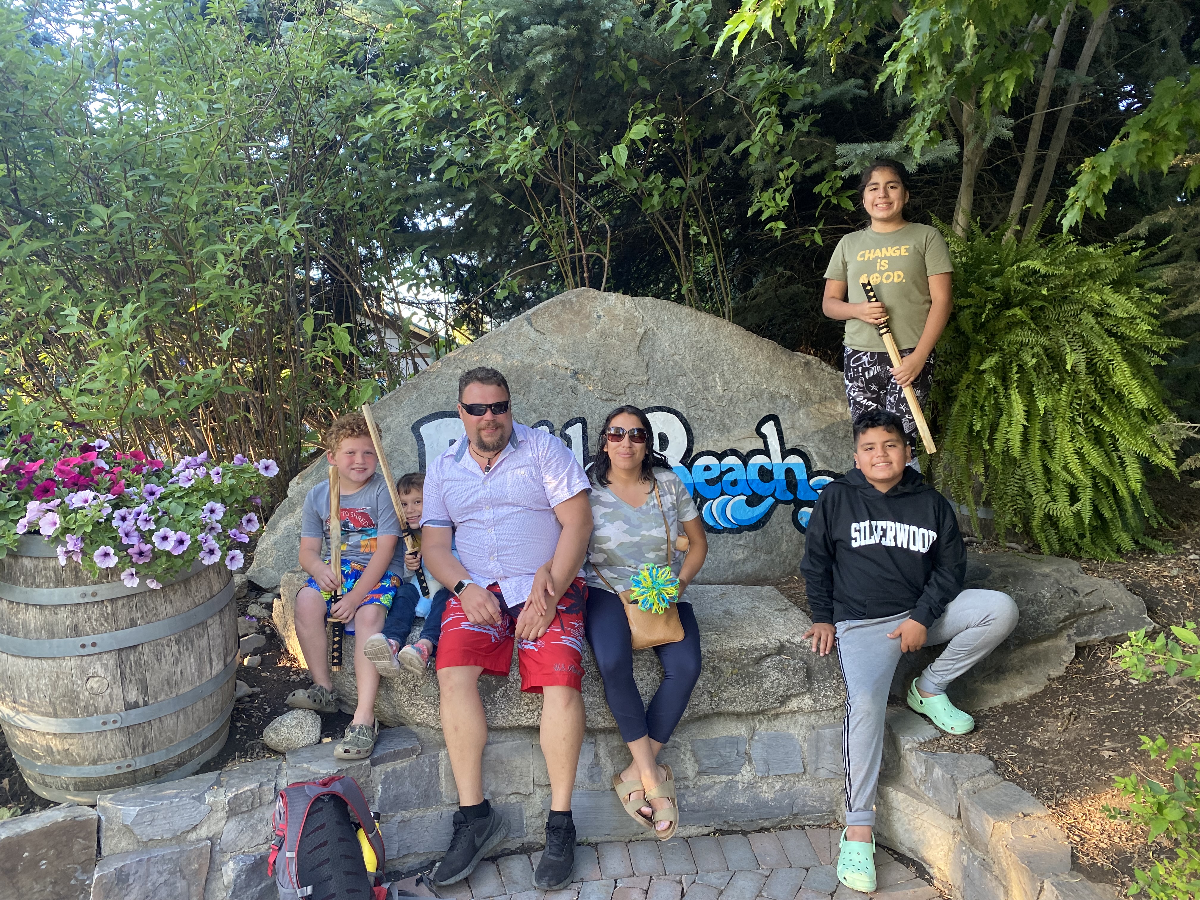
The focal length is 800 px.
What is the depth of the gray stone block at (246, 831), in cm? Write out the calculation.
Opposite edges: (218, 848), (274, 803)
Real size ≈ 23.8 cm
Size in the image = √((274 - 218)² + (848 - 803)²) = 72 px
Depth = focal length · real size / size in the image = 800 · 23.8 / 72 = 264.4 cm
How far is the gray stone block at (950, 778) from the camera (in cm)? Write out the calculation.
Opposite edges: (906, 767), (994, 767)
Real size ≈ 30.6 cm
Size in the image = 994 - 906 = 88 px
Depth = focal length · real size / size in the image = 800 · 30.6 / 88 = 278.2 cm
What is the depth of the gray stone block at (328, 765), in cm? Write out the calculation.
Opposite edges: (285, 759), (371, 773)
Real size ≈ 30.6 cm
Size in the image = √((371 - 285)² + (773 - 759)²) = 87 px
Depth = focal length · real size / size in the image = 800 · 30.6 / 87 = 281.4 cm
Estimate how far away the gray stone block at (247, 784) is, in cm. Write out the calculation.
Opposite edges: (220, 786), (276, 786)
Real size ≈ 18.6 cm
Size in the image = 276 - 220 = 56 px
Depth = focal length · real size / size in the image = 800 · 18.6 / 56 = 265.7 cm
